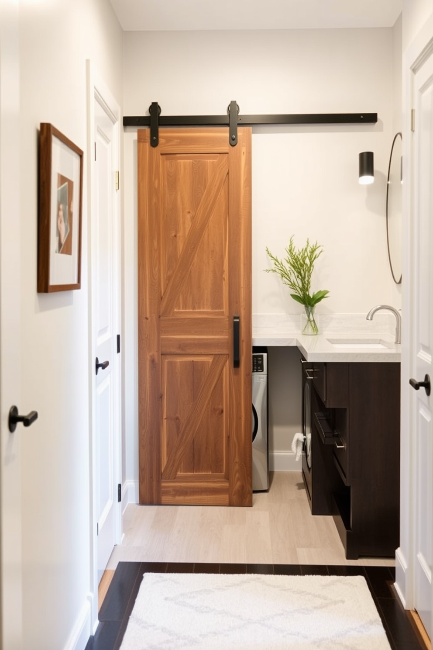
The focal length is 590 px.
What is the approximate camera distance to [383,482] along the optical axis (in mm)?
2801

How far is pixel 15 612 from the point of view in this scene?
4.43 ft

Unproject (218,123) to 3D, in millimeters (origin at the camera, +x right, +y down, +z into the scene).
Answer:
(14, -1193, 3484)

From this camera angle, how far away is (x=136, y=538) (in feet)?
9.95

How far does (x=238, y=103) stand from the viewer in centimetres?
356

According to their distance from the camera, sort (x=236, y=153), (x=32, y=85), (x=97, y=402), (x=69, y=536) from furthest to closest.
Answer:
(x=236, y=153) > (x=97, y=402) > (x=69, y=536) > (x=32, y=85)

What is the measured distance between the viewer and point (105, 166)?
9.48 ft

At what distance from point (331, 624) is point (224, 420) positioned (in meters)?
1.41

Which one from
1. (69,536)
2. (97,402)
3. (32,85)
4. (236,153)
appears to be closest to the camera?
(32,85)

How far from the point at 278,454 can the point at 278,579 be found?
132 centimetres

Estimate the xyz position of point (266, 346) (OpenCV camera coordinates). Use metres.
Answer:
(0.31, 0.13, 3.63)

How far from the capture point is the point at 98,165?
2.71 m

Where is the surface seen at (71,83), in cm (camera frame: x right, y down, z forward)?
(-51, -86, 208)

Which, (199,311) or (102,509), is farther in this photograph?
(199,311)

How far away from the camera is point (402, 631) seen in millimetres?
2201

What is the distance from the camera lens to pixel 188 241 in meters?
3.41

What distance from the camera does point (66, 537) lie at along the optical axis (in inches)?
77.7

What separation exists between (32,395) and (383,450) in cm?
180

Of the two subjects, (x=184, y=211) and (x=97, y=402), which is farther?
(x=184, y=211)

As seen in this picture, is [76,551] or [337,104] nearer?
[76,551]

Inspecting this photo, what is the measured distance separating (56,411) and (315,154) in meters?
2.46

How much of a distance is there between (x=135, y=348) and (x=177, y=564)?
131 cm

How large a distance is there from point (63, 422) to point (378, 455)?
1.57m
